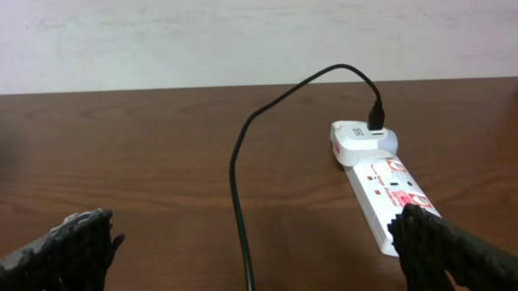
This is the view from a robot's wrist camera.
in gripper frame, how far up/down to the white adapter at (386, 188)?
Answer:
Down 10.7 cm
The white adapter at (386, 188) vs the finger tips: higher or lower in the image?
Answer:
Higher
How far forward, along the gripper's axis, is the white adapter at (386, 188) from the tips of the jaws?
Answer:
17.5 cm
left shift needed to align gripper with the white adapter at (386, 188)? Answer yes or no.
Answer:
No
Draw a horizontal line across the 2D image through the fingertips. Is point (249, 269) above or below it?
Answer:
Below
